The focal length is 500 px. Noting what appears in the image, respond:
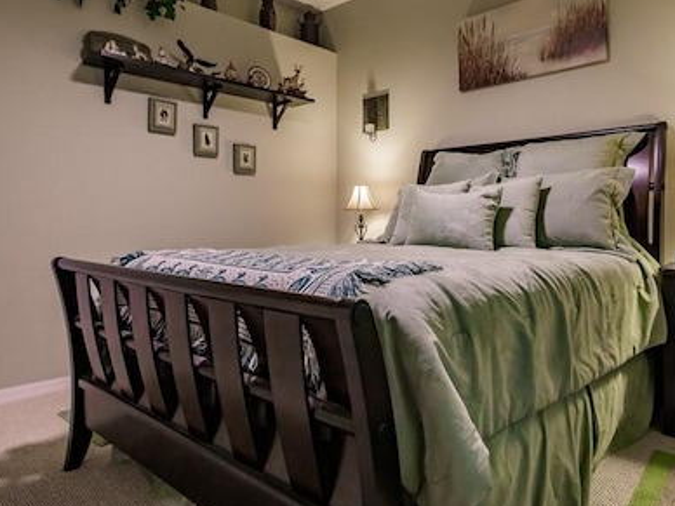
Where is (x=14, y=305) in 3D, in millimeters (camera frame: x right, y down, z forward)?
(-1736, 276, 2914)

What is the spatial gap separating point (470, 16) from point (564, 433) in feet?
9.55

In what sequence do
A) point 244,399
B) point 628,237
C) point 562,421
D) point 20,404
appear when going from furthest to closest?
point 20,404
point 628,237
point 562,421
point 244,399

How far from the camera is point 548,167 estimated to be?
2641 mm

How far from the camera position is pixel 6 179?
2.84 metres

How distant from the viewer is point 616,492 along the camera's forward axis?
1.70 m

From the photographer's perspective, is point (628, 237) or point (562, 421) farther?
point (628, 237)

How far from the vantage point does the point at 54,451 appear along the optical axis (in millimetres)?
2244

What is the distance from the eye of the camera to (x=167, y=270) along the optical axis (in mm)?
1643

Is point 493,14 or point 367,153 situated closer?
point 493,14

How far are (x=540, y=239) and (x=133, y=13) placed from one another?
9.29ft

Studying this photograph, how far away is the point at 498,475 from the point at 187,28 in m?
3.40

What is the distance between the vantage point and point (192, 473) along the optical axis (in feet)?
4.79

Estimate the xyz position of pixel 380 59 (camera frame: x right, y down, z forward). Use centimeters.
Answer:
(36, -158, 402)

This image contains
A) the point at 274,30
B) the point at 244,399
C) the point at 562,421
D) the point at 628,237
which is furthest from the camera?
the point at 274,30

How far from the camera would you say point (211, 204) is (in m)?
3.70

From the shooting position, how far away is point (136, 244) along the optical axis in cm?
334

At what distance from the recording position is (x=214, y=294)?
124 centimetres

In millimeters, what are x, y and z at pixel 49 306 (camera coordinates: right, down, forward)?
(-1618, 298, 3028)

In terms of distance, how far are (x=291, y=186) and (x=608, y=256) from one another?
2713 mm

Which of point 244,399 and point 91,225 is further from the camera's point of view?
point 91,225

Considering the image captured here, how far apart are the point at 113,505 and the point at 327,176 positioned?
3124 mm

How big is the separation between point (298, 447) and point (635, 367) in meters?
1.66
